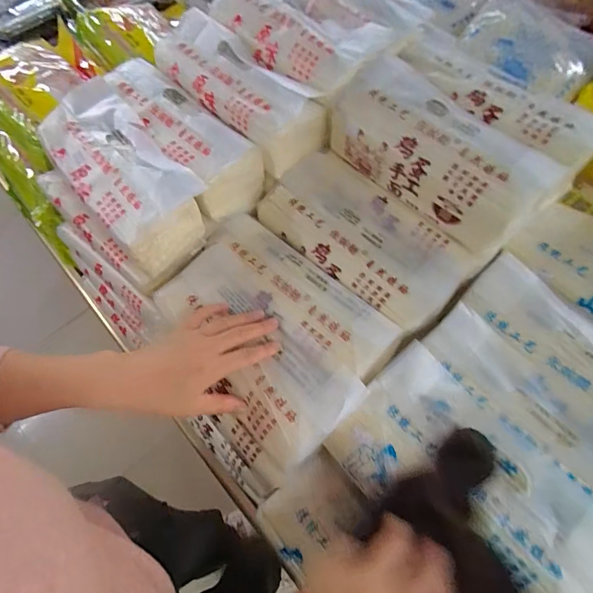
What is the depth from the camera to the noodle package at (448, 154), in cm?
45.4
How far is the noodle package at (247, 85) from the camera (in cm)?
51.0
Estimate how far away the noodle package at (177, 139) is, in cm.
51.2
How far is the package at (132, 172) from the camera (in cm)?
48.5
